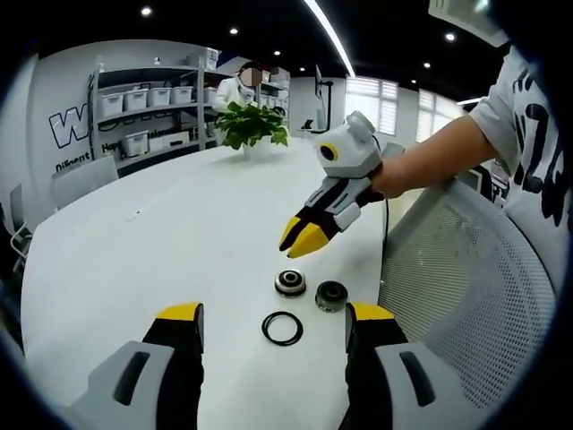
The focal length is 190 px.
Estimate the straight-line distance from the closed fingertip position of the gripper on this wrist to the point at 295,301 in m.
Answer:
0.132

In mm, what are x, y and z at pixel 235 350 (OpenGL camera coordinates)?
(-53, -147, -171)

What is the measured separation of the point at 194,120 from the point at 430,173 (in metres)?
3.080

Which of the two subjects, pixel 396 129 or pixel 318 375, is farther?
pixel 396 129

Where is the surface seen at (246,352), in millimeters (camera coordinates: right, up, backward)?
(-41, -147, -171)

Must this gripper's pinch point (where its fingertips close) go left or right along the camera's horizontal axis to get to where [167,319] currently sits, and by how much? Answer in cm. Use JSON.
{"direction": "left", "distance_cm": 6.5}

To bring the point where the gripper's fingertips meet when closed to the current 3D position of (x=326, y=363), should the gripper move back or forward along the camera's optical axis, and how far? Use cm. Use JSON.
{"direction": "forward", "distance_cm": 4.4}

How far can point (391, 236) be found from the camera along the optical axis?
354 millimetres

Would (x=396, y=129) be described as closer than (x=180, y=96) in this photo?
No

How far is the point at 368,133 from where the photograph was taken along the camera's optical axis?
0.638ft

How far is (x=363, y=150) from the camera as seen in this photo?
8.00 inches

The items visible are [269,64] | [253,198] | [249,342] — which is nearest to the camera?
[249,342]

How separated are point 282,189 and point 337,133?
38.2 centimetres

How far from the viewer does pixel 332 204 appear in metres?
0.227

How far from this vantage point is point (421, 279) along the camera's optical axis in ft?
0.704

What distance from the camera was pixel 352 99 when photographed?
14.061ft

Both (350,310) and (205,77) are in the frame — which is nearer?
(350,310)

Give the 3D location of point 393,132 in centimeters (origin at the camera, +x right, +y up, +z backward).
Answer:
(299.6, 238.2, -417.5)

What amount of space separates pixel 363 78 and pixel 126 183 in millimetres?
5769

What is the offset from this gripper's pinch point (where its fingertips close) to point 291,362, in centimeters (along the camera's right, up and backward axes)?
(0.5, -9.5, -4.7)

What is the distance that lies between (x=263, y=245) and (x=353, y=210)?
0.612 feet

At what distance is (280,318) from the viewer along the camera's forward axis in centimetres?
21.4

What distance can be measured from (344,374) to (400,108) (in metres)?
5.748

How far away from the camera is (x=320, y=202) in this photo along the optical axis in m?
0.253

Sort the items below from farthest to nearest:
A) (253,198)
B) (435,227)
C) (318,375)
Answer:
(253,198), (435,227), (318,375)

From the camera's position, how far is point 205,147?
8.332 feet

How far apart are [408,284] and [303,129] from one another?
6.853 ft
